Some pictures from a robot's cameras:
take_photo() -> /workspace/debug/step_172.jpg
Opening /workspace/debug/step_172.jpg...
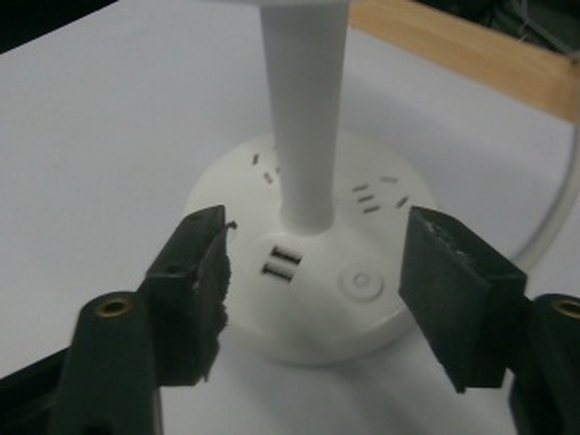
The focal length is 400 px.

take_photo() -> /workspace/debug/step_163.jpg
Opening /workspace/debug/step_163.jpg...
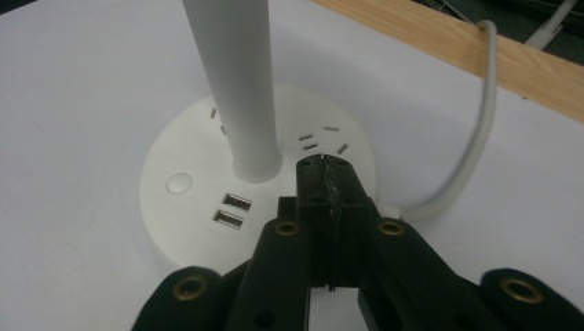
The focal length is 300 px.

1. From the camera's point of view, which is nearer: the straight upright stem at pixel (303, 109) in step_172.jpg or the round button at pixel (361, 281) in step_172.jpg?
The straight upright stem
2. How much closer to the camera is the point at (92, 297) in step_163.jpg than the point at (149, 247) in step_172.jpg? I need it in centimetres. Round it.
6 cm
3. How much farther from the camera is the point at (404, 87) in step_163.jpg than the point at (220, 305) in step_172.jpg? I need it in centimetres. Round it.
13 cm
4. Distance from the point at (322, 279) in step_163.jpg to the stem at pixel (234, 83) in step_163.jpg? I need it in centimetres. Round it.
6 cm
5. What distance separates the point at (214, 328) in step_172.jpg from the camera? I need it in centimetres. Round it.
9 cm
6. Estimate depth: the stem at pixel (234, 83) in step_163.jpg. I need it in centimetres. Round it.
10 cm
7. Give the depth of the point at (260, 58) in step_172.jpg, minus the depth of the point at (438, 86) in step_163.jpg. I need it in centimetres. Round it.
8 cm
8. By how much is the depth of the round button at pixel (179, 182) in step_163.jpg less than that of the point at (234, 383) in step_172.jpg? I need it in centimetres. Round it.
2 cm
